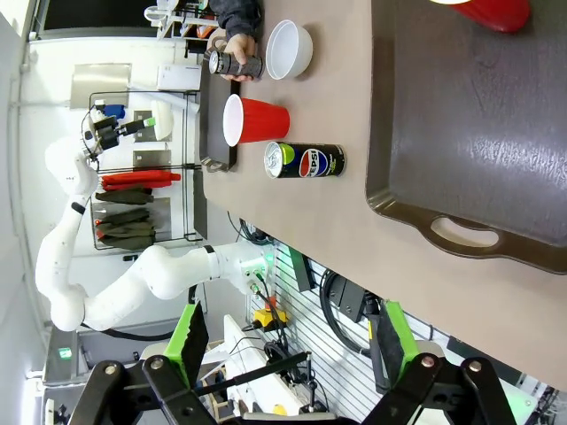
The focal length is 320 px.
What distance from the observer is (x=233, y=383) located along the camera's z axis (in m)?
0.660

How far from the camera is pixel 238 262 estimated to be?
39.94 inches

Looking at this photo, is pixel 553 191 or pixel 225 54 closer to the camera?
pixel 553 191

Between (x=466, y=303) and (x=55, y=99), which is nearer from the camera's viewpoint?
(x=466, y=303)

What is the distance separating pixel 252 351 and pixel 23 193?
4.348 meters

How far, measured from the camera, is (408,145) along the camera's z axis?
0.372 meters

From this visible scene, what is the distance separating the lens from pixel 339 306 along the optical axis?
2.413ft

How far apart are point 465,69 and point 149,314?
5052 mm

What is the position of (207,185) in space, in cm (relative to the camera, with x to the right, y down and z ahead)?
(-28.3, -12.0, 110.6)

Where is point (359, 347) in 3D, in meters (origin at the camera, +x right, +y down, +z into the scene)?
(0.167, 0.300, 0.702)

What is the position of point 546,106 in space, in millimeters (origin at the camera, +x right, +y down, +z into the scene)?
(239, -105, 216)

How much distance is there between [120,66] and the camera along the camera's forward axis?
377.9cm

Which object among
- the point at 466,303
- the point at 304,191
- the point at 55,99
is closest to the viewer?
the point at 466,303

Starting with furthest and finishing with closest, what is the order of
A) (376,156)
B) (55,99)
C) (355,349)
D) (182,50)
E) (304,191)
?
(182,50)
(55,99)
(355,349)
(304,191)
(376,156)

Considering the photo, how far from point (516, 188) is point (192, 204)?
4.835 metres

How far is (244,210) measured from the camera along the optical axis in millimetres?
839

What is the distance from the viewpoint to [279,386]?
948 mm

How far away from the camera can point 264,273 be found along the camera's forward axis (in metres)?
1.043

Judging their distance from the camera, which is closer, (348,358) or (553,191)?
(553,191)

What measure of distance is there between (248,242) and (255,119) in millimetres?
581

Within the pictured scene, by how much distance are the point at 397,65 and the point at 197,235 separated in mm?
4807

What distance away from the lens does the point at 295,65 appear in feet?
1.600

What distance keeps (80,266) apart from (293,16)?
4.750m
